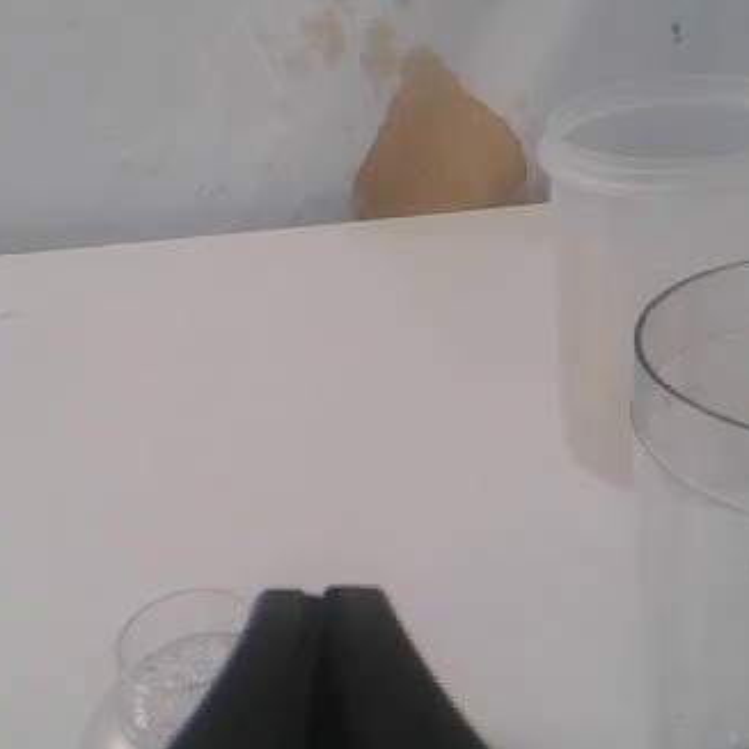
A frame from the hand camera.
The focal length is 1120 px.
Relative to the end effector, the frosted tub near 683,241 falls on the right.
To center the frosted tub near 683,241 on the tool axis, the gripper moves 5.0 inches to the right and 1.1 inches down.
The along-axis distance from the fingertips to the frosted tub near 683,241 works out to 10.7 inches.
